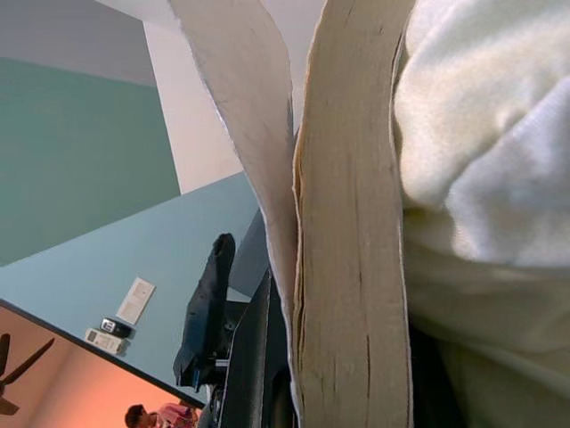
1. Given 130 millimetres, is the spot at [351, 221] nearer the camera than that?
yes
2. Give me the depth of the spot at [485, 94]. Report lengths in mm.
61 millimetres
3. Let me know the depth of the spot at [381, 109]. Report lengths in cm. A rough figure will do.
7 centimetres
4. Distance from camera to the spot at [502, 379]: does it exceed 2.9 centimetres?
yes
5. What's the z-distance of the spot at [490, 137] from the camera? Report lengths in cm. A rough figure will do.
6 centimetres
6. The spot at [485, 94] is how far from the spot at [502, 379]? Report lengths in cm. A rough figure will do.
6 centimetres
